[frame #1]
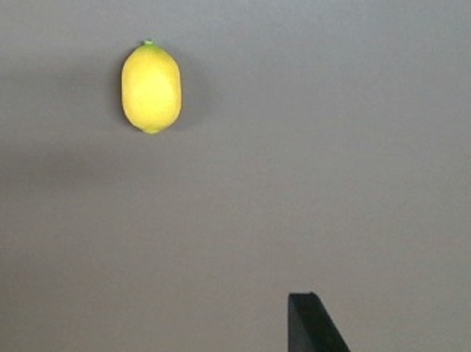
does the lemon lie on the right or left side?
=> Left.
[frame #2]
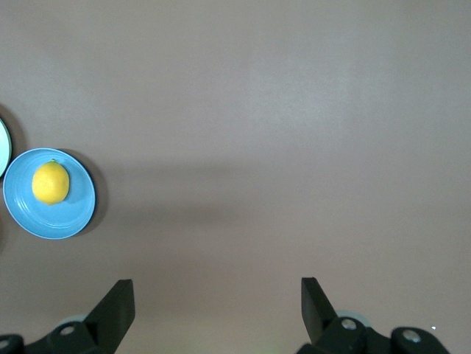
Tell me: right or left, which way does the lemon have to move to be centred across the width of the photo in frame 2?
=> Right.
